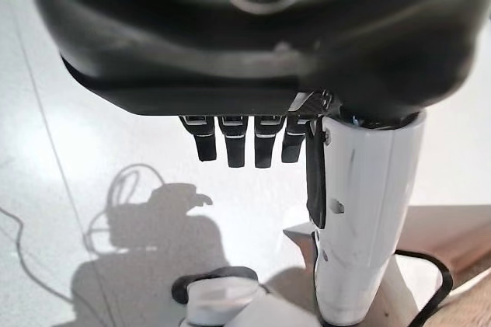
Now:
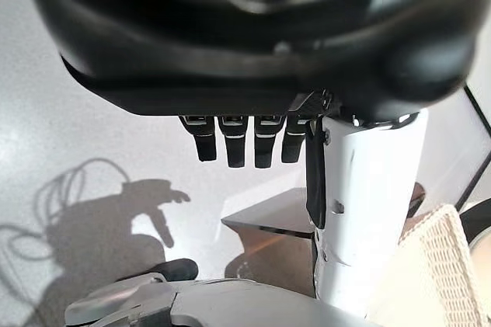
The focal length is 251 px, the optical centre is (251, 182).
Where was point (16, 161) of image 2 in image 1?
[105, 153]
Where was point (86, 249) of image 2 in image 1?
[155, 243]
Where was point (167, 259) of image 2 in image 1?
[228, 263]
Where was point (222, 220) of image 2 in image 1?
[284, 230]
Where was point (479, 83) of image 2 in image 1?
out of view
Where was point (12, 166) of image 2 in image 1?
[101, 157]
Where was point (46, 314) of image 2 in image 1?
[112, 303]
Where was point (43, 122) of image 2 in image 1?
[131, 120]
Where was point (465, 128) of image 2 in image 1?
out of view
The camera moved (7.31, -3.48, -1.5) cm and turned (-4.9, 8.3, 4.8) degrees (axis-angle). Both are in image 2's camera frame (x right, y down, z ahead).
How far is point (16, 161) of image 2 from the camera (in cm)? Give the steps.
Same point in image 1: (105, 153)
Lens distortion: small
Corrected for the turn = (105, 153) rotated by (4.9, -8.3, -4.8) degrees = (46, 142)
Shift in x = 46 − 16 = 30 px
Pixels from centre = 46 − 251 = -205 px
Depth = (focal length × move right − pixels from centre × move ahead) / shift = (251 × 7.31 − (-205) × (-1.5)) / 30 = (1834.81 − 307.5) / 30 = 1527.31 / 30 = 50.9 cm
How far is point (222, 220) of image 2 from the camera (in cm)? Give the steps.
Same point in image 1: (284, 230)
Lens distortion: small
Corrected for the turn = (284, 230) rotated by (4.9, -8.3, -4.8) degrees = (250, 206)
Shift in x = 250 − 222 = 28 px
Pixels from centre = 250 − 251 = -1 px
Depth = (focal length × move right − pixels from centre × move ahead) / shift = (251 × 7.31 − (-1) × (-1.5)) / 28 = (1834.81 − 1.5) / 28 = 1833.31 / 28 = 65.5 cm
